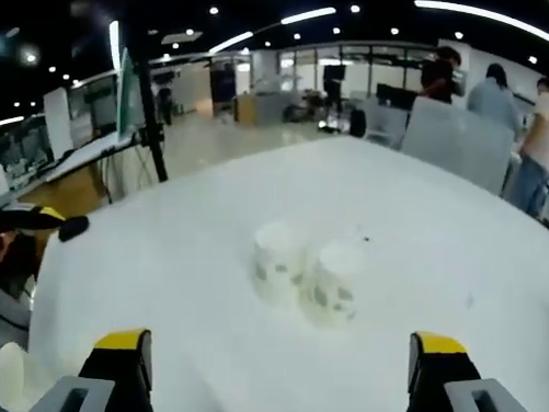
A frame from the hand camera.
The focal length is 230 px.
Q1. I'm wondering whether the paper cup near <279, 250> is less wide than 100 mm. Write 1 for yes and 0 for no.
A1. 1

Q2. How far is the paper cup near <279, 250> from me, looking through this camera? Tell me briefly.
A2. Roughly 233 mm.

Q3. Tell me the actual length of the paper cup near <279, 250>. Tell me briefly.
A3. I'd say 100 mm.

